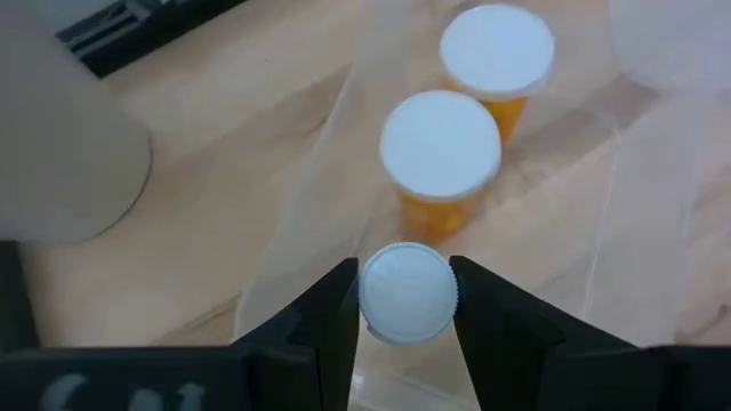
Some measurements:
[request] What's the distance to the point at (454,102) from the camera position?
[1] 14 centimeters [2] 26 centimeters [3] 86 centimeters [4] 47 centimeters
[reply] [1] 14 centimeters
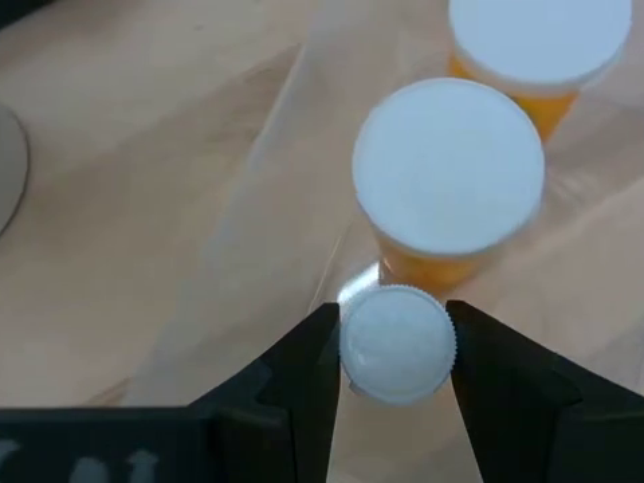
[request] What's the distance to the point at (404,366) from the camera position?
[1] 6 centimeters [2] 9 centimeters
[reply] [2] 9 centimeters
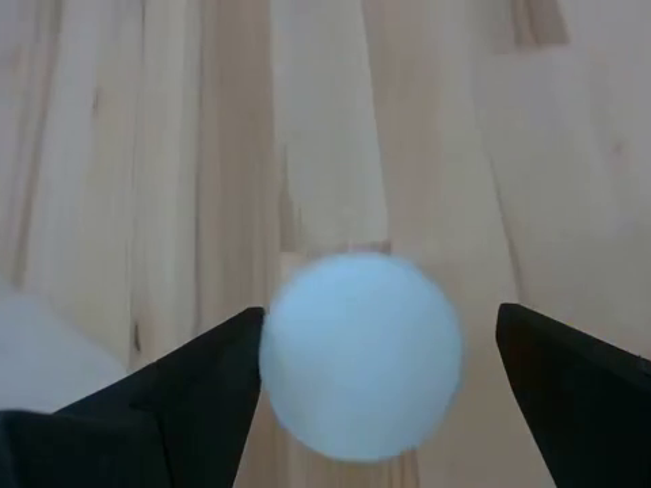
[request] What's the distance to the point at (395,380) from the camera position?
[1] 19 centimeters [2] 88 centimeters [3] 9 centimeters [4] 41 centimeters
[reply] [3] 9 centimeters
